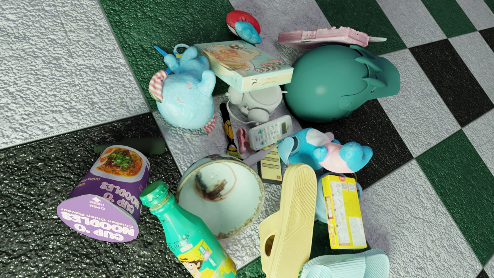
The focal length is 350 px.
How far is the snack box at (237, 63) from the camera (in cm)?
80.1
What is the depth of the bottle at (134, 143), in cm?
65.0
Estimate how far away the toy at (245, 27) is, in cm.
89.8
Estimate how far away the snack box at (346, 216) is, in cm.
75.0
